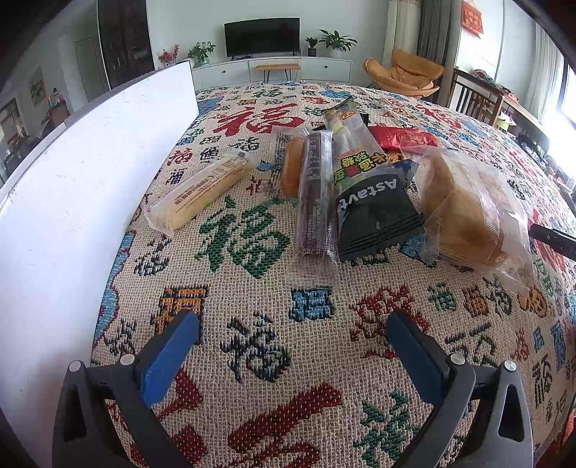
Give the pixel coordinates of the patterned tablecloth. (252, 317)
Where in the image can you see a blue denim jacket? Not in this picture.
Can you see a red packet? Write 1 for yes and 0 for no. 1
